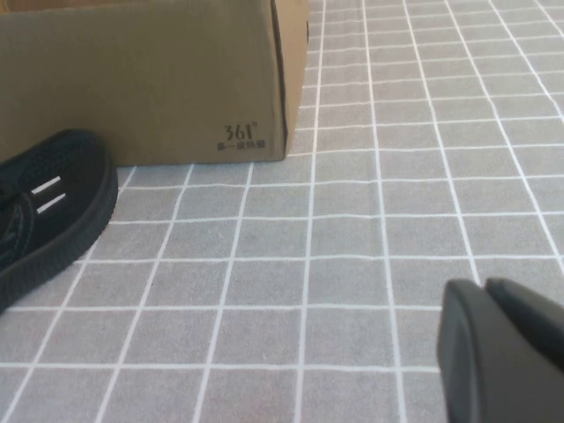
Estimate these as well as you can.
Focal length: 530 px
Question: Estimate the real-world distance between the surface at (261, 319) and the surface at (409, 78). Answer in m. Reply in plain English.
Answer: The 3D distance between the surface at (261, 319) and the surface at (409, 78) comes to 0.301 metres.

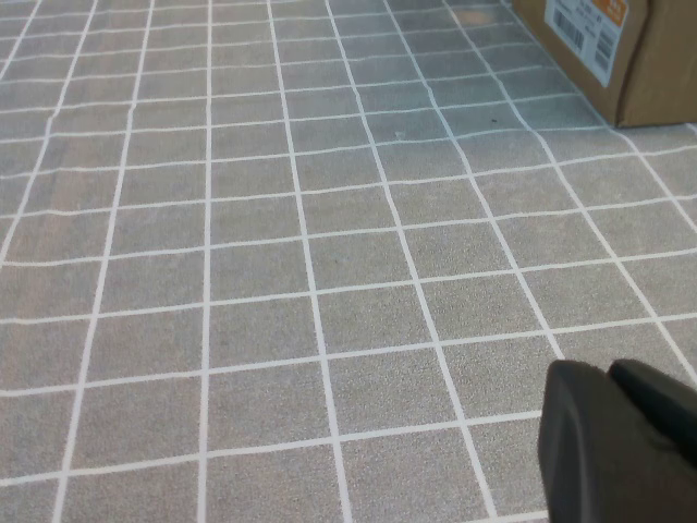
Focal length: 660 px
Question: Estimate the real-world distance between the surface at (282, 299) and the surface at (411, 216). Answer in m. Reply in plain English.
Answer: The 3D distance between the surface at (282, 299) and the surface at (411, 216) comes to 0.086 metres.

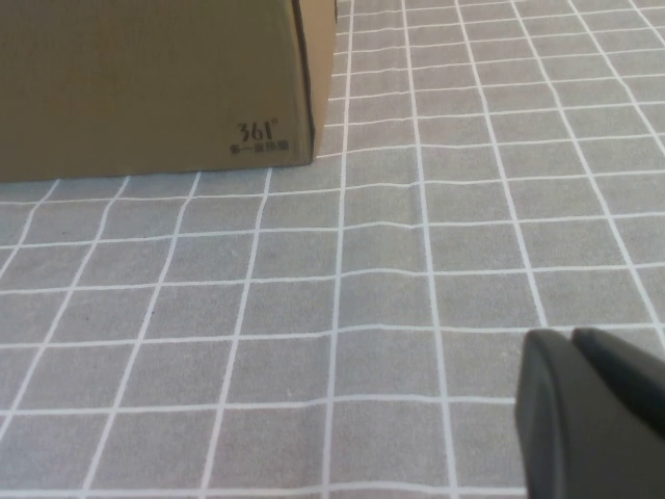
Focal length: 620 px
Question: Estimate the real-world distance between the surface at (238, 339) and the surface at (486, 243). Answer in m. Reply in plain English.
Answer: The 3D distance between the surface at (238, 339) and the surface at (486, 243) comes to 0.140 metres.

